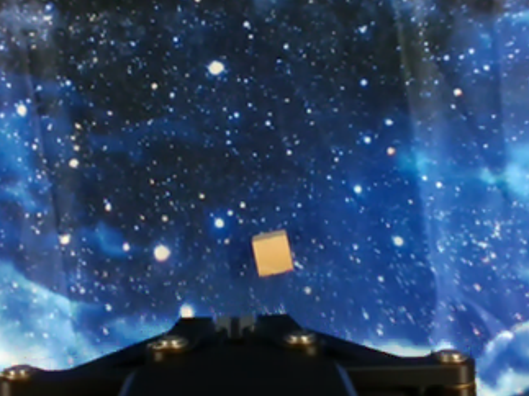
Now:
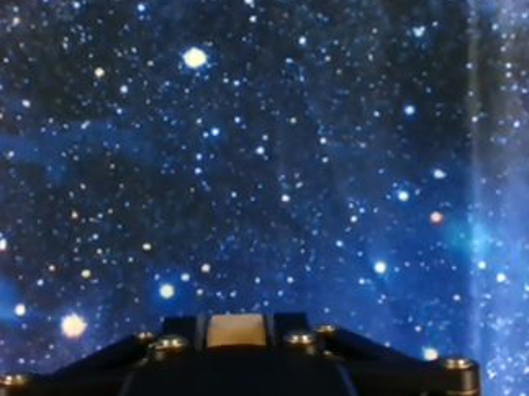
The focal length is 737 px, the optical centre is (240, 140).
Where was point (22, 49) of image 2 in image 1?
[102, 78]
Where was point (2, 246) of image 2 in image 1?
[108, 207]
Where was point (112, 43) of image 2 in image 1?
[160, 65]
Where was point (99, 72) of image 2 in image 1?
[154, 86]
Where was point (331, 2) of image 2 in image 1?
[302, 18]
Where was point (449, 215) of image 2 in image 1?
[399, 148]
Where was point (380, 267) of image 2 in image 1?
[358, 189]
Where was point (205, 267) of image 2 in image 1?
[242, 204]
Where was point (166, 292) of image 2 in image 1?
[218, 223]
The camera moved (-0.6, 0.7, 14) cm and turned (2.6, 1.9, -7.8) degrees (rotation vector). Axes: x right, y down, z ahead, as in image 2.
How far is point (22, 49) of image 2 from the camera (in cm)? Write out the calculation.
Match in image 1: (102, 78)
Lens distortion: small
Corrected for the turn = (102, 78) rotated by (-2.6, -1.9, 7.8) degrees = (85, 91)
Parallax in x = 85 - 22 = 63 px
Pixels from centre = 85 - 240 = -155 px
Depth = (focal length * move right - pixels from centre * move ahead) / parallax = (737 * (-0.6) - (-155) * 14) / 63 = (-442.2 - (-2170)) / 63 = 1727.8 / 63 = 27.4 cm
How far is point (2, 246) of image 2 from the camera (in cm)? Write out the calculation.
Match in image 1: (108, 207)
Lens distortion: small
Corrected for the turn = (108, 207) rotated by (-2.6, -1.9, 7.8) degrees = (72, 221)
Parallax in x = 72 - 2 = 70 px
Pixels from centre = 72 - 240 = -168 px
Depth = (focal length * move right - pixels from centre * move ahead) / parallax = (737 * (-0.6) - (-168) * 14) / 70 = (-442.2 - (-2352)) / 70 = 1909.8 / 70 = 27.3 cm
